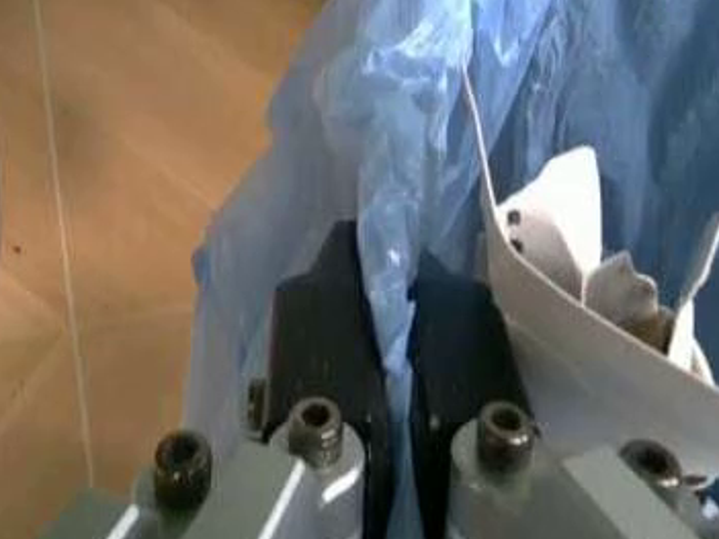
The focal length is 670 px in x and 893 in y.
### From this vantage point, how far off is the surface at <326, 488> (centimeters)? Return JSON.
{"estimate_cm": 8.8}

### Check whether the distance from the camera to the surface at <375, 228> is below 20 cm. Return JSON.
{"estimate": true}

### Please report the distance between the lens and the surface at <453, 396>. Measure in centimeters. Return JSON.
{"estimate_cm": 9.8}

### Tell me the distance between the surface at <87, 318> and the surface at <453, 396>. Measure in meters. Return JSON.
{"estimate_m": 0.459}

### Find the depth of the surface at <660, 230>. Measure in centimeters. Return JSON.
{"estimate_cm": 22.1}

